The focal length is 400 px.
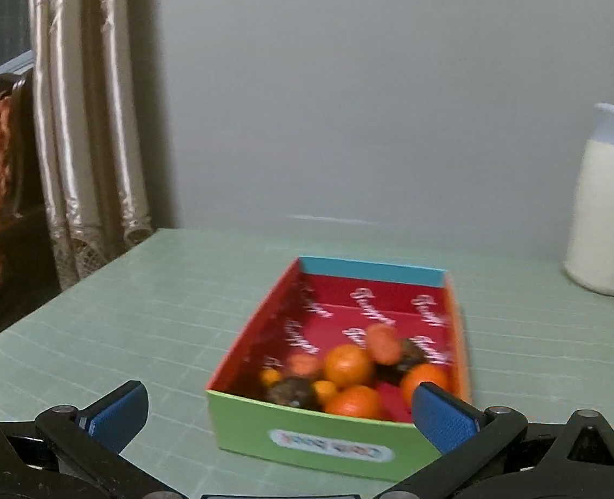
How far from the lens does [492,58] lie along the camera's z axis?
53.3cm

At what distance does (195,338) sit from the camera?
0.394 metres

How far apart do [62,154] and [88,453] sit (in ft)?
2.400

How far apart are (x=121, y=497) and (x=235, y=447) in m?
0.221

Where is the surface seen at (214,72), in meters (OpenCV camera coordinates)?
(-0.163, -0.326, 0.678)

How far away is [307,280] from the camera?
453mm

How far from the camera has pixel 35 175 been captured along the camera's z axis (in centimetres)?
72.0

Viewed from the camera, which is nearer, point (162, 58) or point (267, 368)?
point (267, 368)

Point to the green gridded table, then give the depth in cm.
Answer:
(152, 313), 44.2 cm

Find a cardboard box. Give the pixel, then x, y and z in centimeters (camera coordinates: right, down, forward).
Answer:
(308, 438), at (0.2, 11.6, 23.0)

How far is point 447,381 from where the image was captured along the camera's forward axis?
278mm

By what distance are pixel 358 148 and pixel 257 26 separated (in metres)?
0.279

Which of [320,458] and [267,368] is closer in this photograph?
[320,458]

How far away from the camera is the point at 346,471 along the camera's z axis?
236mm

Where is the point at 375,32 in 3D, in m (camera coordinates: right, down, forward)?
(0.113, -0.349, 0.576)

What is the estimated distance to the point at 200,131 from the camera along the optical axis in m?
0.723

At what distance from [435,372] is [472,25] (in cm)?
53.1

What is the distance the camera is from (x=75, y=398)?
296 mm

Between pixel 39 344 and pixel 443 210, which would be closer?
pixel 39 344
